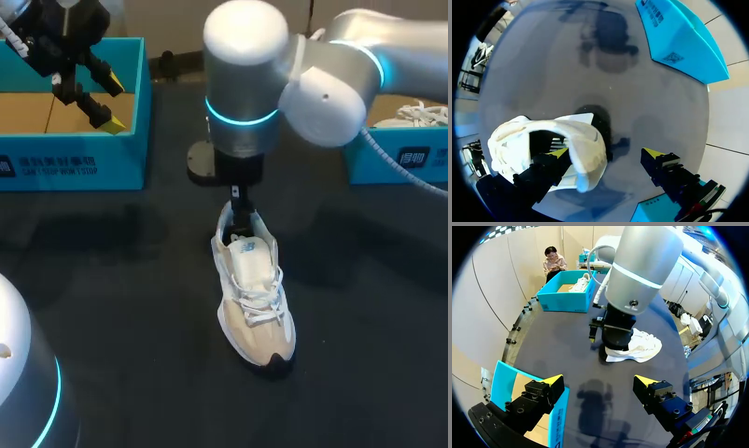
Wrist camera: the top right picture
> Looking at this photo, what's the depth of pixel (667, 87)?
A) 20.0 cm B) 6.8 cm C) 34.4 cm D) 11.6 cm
A
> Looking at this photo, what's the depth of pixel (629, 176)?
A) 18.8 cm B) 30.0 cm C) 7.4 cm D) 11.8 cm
A
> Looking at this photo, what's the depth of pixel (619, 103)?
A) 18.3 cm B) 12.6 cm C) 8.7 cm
A
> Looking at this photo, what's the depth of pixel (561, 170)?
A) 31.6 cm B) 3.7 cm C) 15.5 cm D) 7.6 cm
D
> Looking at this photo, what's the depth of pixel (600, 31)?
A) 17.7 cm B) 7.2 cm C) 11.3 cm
A
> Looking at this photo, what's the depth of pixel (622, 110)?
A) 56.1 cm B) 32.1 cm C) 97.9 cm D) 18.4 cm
D
